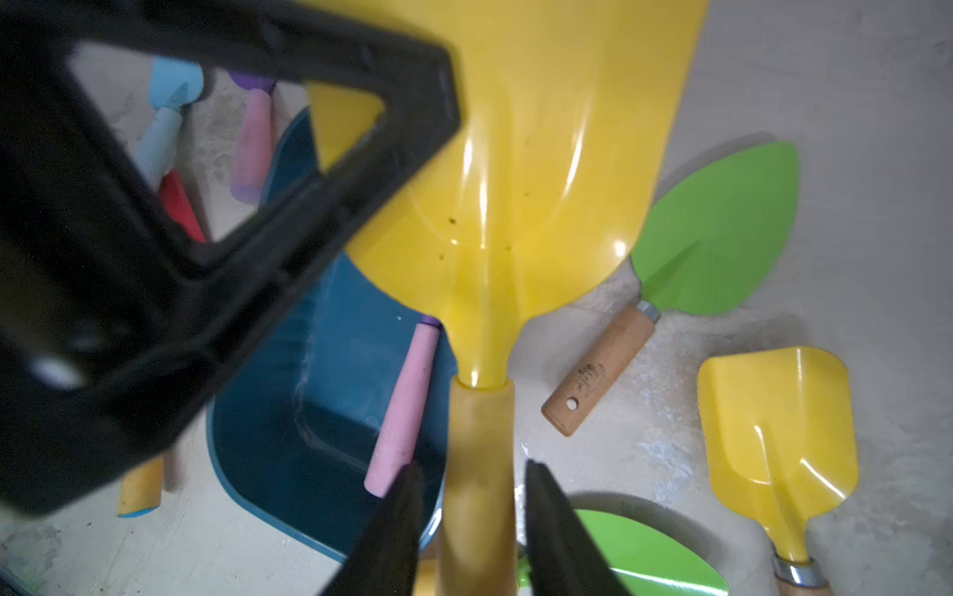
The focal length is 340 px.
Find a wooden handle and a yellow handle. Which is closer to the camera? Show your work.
Wooden handle: pixel (630, 330), depth ≈ 19.9 cm
Yellow handle: pixel (478, 541), depth ≈ 7.7 cm
Depths: 7.7 < 19.9
Closer: yellow handle
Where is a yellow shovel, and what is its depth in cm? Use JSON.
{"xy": [772, 398], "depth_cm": 18.2}
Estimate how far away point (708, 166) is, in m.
0.209
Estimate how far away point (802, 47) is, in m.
0.211
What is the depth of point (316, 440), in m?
0.261
